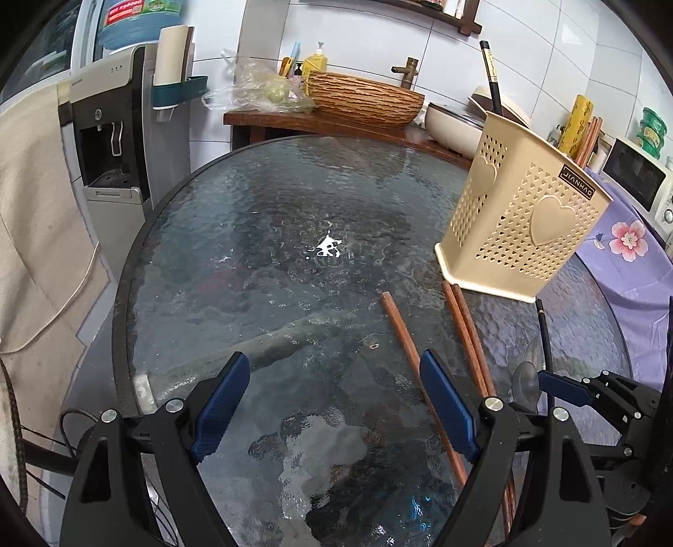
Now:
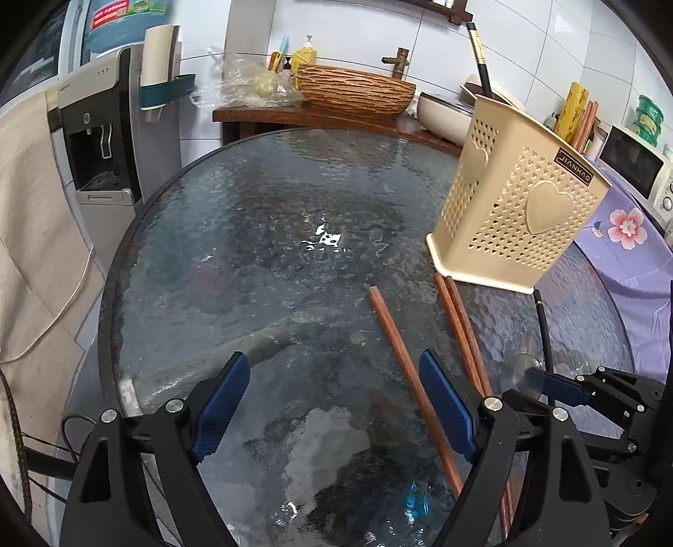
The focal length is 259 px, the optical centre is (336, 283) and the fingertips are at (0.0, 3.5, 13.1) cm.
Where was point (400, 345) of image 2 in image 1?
[412, 348]
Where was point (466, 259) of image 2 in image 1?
[472, 268]
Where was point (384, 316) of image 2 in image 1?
[396, 320]
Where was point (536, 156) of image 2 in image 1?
[542, 172]
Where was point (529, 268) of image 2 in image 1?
[532, 278]
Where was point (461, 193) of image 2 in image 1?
[470, 205]
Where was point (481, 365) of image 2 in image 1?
[486, 369]
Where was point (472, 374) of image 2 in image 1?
[478, 377]
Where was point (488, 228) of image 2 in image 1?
[494, 239]
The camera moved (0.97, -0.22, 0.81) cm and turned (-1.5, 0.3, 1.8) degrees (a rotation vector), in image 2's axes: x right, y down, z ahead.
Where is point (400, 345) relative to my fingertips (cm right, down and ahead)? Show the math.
Match in image 1: (412, 348)
Lens distortion: too large to triangulate
Depth by eye ≈ 15.7 cm
Right of the camera ≈ 4.1 cm
Down from the camera ≈ 3.9 cm
Offset = (right, down, depth) - fingertips = (4.1, 3.9, 15.7) - (0.0, 3.5, 13.1) = (4.1, 0.4, 2.6) cm
Would closing now pinch that exact spot? no
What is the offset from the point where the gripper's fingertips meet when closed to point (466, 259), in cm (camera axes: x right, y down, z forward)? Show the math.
Match in image 1: (472, 268)
Lens distortion: too large to triangulate
Depth by eye ≈ 20.2 cm
Right of the camera ≈ 11.2 cm
Down from the camera ≈ -2.0 cm
Offset = (right, down, depth) - fingertips = (11.2, -2.0, 20.2) - (0.0, 3.5, 13.1) = (11.2, -5.5, 7.1) cm
Would closing now pinch that exact spot? no
